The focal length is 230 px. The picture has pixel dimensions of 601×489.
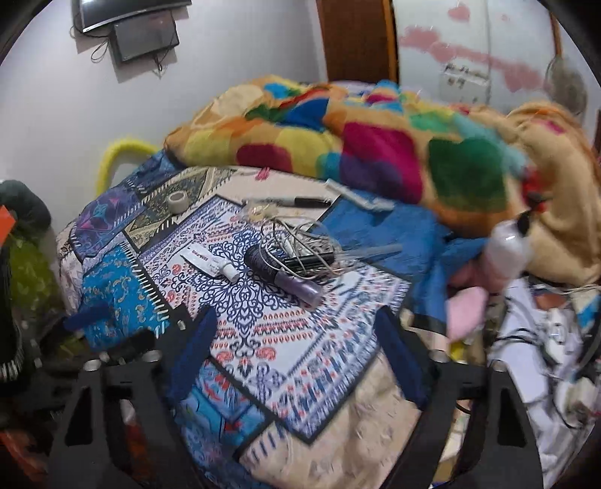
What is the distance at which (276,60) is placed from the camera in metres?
1.608

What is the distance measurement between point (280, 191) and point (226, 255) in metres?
0.133

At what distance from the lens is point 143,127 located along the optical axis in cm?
99.4

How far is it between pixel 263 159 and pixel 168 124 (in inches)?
45.27

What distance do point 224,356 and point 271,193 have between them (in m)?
0.241

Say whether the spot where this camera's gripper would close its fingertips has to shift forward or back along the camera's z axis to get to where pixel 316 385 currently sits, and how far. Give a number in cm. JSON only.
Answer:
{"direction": "forward", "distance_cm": 3.0}

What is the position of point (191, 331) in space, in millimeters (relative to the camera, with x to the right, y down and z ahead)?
(-42, 34, 84)

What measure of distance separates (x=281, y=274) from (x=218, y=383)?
115 mm

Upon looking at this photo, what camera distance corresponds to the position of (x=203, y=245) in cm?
29.3

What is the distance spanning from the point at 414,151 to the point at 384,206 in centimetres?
13.8

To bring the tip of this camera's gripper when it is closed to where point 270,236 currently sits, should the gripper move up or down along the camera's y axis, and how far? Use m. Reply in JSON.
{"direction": "up", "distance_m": 0.052}

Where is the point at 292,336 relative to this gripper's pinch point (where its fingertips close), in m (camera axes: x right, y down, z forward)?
(-0.002, 0.039, 0.063)

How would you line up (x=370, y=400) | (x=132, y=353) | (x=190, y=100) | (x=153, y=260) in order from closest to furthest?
(x=132, y=353) < (x=370, y=400) < (x=153, y=260) < (x=190, y=100)

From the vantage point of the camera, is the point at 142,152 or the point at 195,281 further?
the point at 142,152

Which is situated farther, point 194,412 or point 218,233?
point 218,233

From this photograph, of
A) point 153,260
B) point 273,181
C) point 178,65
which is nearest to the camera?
point 153,260

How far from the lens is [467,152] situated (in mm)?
264

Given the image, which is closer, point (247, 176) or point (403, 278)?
point (403, 278)

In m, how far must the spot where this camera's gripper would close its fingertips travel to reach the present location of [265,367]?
0.082

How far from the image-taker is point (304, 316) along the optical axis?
0.204 m

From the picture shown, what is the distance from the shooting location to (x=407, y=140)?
0.321m

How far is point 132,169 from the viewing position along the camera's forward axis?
40.57 inches

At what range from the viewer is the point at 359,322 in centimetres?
18.9

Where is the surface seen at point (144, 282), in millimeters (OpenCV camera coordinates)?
(-201, 45, 265)

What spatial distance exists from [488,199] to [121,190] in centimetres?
79.9

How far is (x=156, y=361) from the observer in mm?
65

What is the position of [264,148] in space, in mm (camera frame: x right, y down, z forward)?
(-58, -202, 435)
